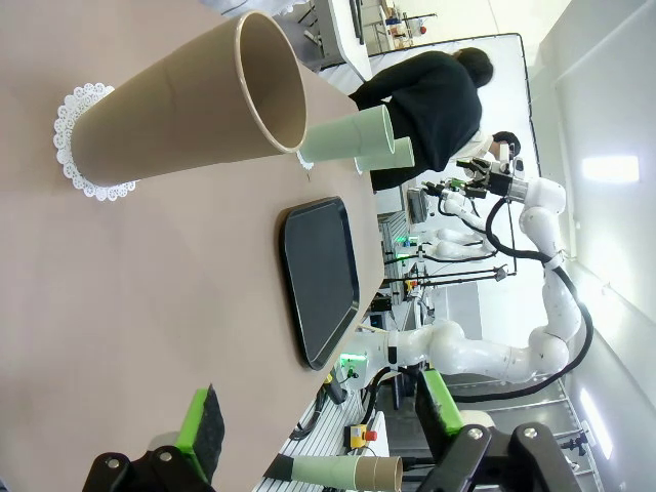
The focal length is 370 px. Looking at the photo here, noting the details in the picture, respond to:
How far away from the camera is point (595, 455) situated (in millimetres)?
2197

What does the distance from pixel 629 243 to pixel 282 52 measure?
312.4 cm

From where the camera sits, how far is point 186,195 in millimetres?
347

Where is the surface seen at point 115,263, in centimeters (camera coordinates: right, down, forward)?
(-15.9, 0.9, 25.6)

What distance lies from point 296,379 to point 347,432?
0.749 meters

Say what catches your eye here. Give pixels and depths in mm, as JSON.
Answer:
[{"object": "tan cup", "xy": [189, 104], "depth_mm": 172}]

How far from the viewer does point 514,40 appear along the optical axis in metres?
2.976

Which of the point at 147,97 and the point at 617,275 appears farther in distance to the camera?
the point at 617,275

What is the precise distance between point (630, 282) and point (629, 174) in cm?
83.0

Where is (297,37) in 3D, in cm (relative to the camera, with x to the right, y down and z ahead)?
(-25.2, -221.1, 338.1)

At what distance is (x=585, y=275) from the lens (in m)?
3.061

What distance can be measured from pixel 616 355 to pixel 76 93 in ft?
11.557

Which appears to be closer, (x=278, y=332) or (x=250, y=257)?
(x=250, y=257)

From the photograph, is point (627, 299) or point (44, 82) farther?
point (627, 299)

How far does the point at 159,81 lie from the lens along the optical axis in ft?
0.576

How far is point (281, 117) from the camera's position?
0.758 feet

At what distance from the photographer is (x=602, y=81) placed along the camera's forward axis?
2217mm

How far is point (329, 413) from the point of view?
1020 mm
